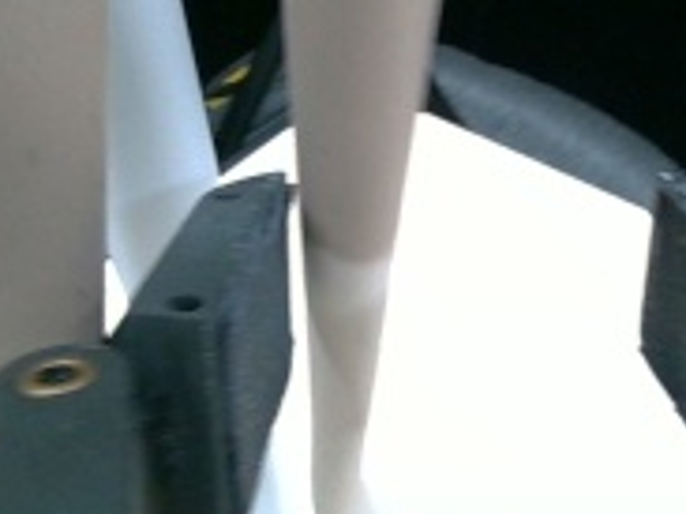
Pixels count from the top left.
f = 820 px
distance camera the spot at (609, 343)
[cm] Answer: 47 cm
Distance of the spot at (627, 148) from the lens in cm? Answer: 142 cm
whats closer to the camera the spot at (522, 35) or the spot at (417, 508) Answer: The spot at (417, 508)
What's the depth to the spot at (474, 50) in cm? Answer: 157 cm
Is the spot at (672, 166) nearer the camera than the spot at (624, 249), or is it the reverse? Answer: The spot at (624, 249)
